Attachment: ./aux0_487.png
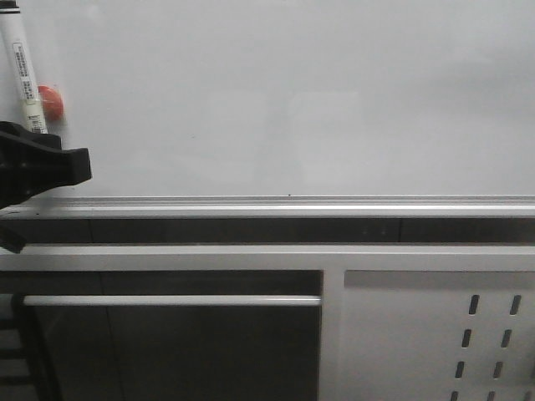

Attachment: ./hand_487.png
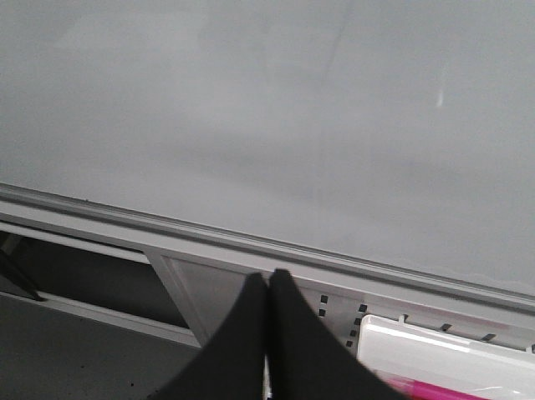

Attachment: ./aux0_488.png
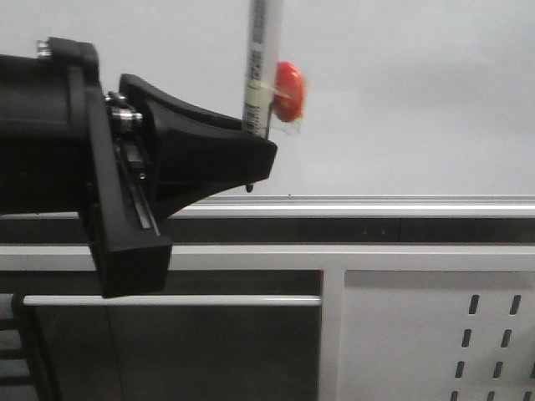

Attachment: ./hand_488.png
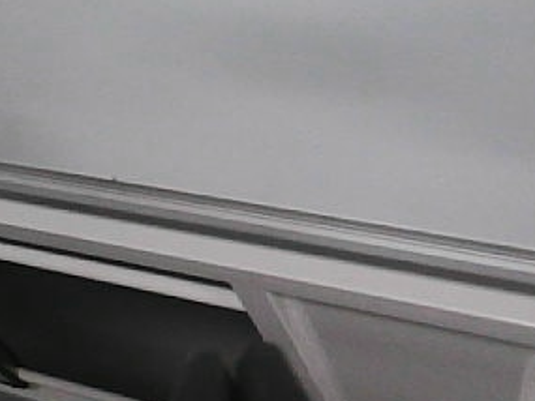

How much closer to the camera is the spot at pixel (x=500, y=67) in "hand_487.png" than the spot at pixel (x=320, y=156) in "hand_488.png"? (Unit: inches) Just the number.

5.0

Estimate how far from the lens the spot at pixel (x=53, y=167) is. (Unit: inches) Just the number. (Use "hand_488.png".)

15.5

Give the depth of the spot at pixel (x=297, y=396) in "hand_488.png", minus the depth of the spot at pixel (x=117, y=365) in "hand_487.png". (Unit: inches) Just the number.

-39.4

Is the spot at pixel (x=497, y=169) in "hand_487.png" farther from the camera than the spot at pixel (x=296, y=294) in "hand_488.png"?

Nope

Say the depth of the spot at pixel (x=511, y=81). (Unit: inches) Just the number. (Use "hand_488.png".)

9.8

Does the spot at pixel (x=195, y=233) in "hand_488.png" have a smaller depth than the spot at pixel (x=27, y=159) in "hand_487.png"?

Nope

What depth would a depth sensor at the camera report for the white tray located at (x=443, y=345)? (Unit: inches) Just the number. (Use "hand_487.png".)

16.3

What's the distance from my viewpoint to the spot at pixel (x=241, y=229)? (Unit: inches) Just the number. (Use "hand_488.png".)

14.8

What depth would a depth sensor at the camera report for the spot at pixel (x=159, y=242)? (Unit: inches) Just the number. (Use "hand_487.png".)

15.7

